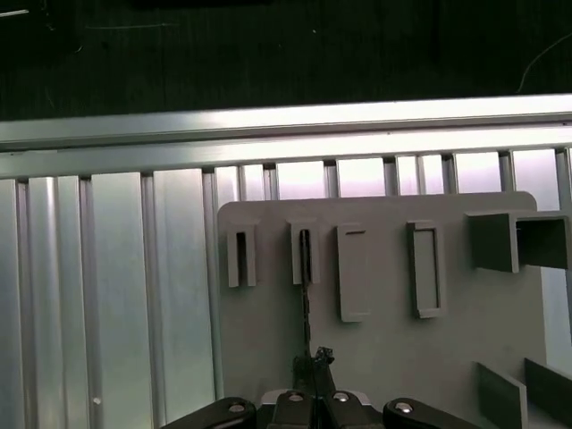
camera-nearest of pixel column 72, row 93 and pixel column 499, row 294 - Pixel column 499, row 294.
viewer distance to pixel column 83, row 78 - 104 centimeters.
3D distance between pixel column 375, row 119 and pixel column 72, row 93 - 110 centimeters.
camera range to pixel column 168, row 304 - 22 centimeters.
Distance (pixel column 83, row 78, pixel column 499, row 294) - 119 centimeters.
estimated 3D distance, pixel column 168, row 304 to pixel column 518, row 291 - 23 centimeters.
pixel column 382, row 384 distance from lens - 22 centimeters.
